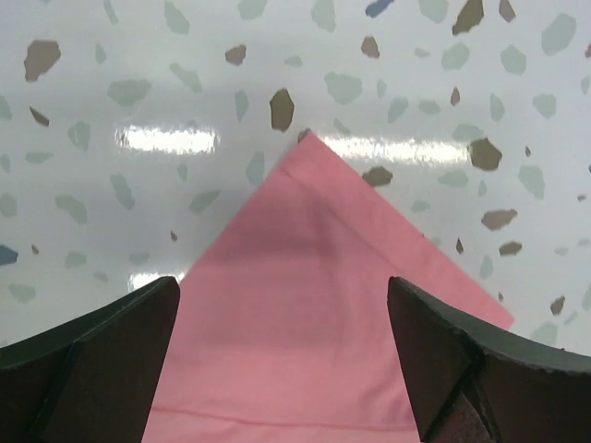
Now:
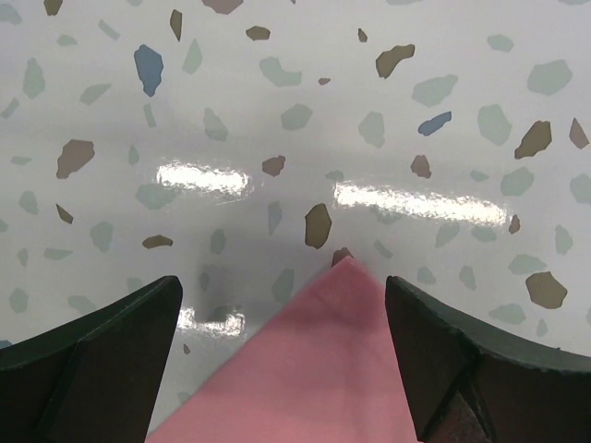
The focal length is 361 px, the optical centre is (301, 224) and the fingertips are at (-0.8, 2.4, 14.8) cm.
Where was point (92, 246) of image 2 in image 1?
[72, 147]
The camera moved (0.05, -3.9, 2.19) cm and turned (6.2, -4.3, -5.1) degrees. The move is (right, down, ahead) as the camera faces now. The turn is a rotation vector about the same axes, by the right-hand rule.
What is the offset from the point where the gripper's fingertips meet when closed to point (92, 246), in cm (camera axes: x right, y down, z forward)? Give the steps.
In image 1: (72, 147)
Lens distortion: small
Without the rotation = (72, 147) rotated by (-6.2, 4.3, 5.1) degrees = (118, 172)
Parallax in y = 172 − 246 = -74 px
Pixels from centre = 172 − 224 = -52 px
Depth = (focal length × move down − pixels from centre × move ahead) / parallax = (361 × (-3.9) − (-52) × 2.19) / (-74) = (-1407.9 − (-113.88)) / (-74) = -1294.02 / (-74) = 17.5 cm
Right of the camera = (x − centre x) × depth / focal length = (92 − 301) × 17.5 / 361 = -10.1 cm
Down from the camera = (y − centre y) × depth / focal length = (246 − 224) × 17.5 / 361 = 1.1 cm
From the fingertips = (right, down, depth) − fingertips = (-10.1, 1.1, 17.5) − (-0.8, 2.4, 14.8) = (-9.3, -1.3, 2.7) cm
Is that point where the fingertips would close? no
